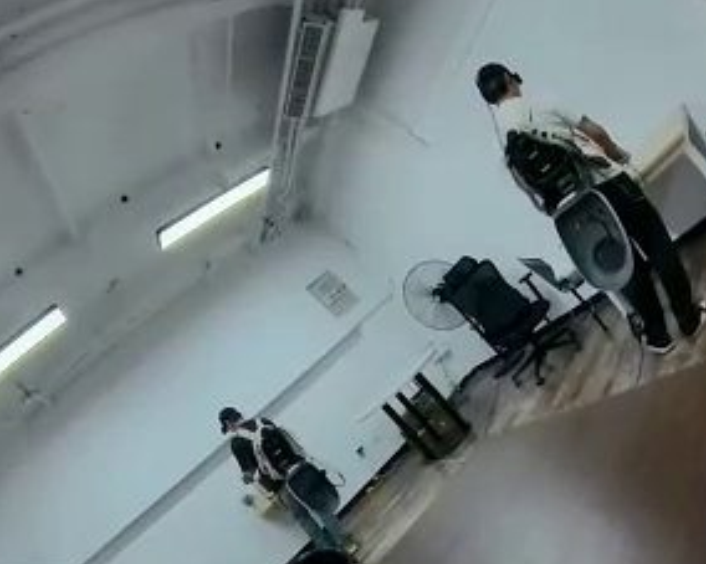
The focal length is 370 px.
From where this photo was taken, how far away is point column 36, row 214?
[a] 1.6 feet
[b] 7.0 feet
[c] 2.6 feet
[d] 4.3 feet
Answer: [b]
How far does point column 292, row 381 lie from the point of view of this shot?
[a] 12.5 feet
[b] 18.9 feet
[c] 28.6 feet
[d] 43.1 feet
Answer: [a]
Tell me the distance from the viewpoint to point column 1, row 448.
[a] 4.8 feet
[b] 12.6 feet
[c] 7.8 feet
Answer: [c]
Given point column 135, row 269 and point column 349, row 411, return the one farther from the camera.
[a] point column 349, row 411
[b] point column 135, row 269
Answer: [a]
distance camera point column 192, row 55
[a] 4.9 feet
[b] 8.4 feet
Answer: [b]
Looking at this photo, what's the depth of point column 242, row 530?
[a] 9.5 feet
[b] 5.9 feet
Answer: [a]
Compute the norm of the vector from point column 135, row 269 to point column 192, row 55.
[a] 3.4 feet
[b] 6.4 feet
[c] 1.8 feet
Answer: [b]
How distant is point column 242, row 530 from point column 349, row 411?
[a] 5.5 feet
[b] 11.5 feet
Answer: [a]
